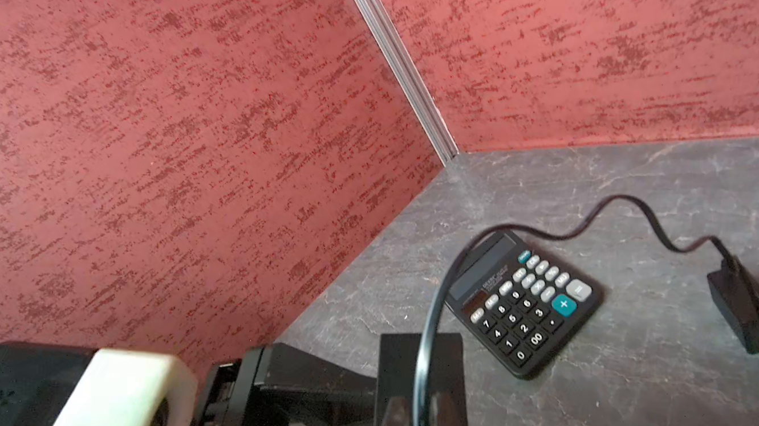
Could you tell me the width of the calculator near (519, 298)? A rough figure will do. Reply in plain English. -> The estimated width of the calculator near (519, 298) is 15 centimeters.
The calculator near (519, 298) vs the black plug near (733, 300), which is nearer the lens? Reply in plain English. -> In this photo, of the calculator near (519, 298) and the black plug near (733, 300), the one closer to the camera is the black plug.
